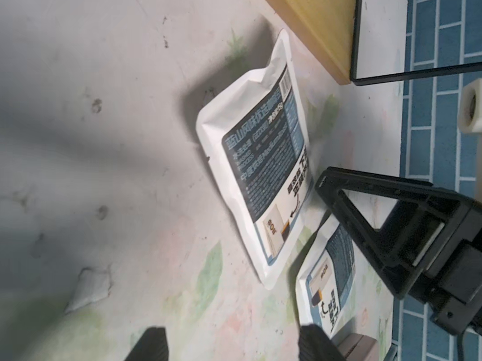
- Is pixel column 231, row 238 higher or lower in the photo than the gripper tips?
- Pixel column 231, row 238 is higher in the photo.
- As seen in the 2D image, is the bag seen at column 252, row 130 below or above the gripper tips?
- In the 2D image, the bag seen at column 252, row 130 is above the gripper tips.
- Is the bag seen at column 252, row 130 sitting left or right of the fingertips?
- Pretty sure it's right.
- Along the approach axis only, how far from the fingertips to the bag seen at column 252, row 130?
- Something like 82 mm.
